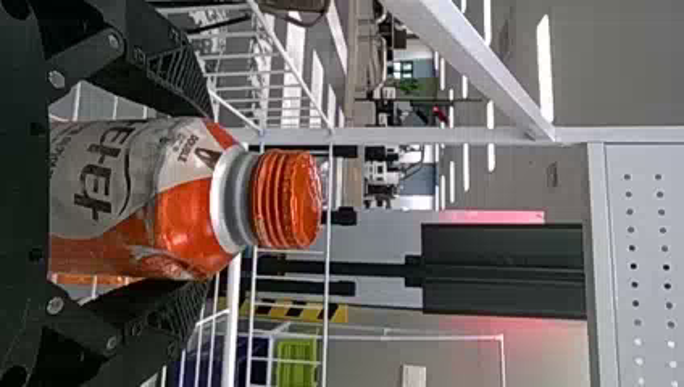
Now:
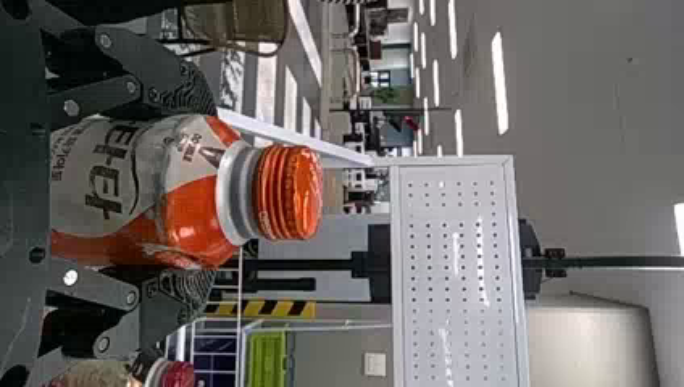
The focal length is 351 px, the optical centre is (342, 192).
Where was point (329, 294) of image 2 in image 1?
[367, 298]
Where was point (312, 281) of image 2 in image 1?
[351, 285]
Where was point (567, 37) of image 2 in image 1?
[636, 17]
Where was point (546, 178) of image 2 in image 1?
hidden
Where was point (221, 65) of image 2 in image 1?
[249, 43]
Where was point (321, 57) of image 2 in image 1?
[348, 44]
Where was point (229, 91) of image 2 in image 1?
[257, 72]
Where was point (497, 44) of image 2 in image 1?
[544, 30]
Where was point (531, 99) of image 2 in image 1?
[584, 88]
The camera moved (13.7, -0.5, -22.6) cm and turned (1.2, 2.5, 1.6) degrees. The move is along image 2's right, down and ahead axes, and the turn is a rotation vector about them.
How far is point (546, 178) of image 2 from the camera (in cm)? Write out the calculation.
Match in image 1: hidden, so can't triangulate
Depth ≈ 318.2 cm
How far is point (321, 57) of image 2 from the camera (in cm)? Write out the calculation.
Match in image 1: (348, 44)
Lens distortion: small
Corrected for the turn = (348, 44) rotated by (-1.2, -2.5, -1.6) degrees = (329, 53)
Disparity in x = 329 - 321 = 8 px, too small to triangulate
Depth ≈ 667.7 cm
